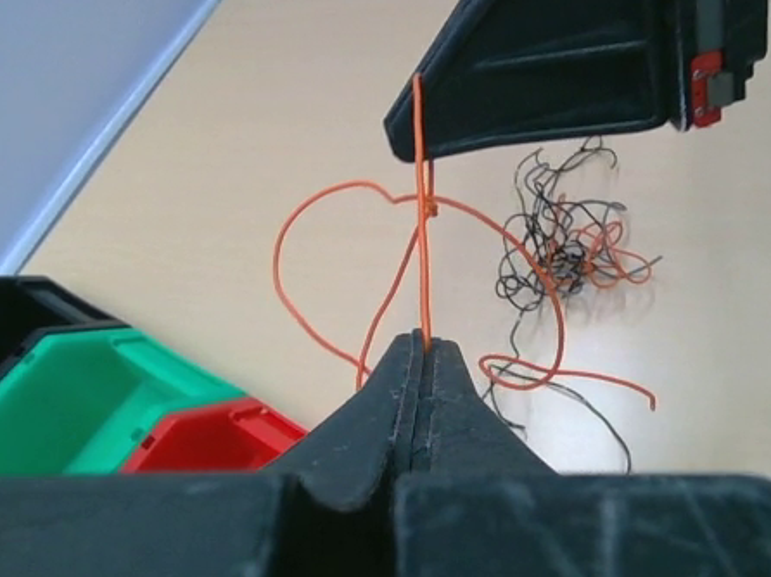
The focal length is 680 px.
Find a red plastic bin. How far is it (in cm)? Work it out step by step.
Position in the image: (239, 434)
Edge pixels: (142, 441), (304, 429)
Size in pixels = √((304 − 142)² + (441 − 429)²) = 162 px
Actual size ≈ 8.6 cm
Distance = focal length × actual size ÷ size in pixels = 680 × 8.6 ÷ 162 = 36.1 cm
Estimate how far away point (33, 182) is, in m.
0.63
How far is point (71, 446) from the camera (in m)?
0.45
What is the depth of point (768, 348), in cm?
39.4
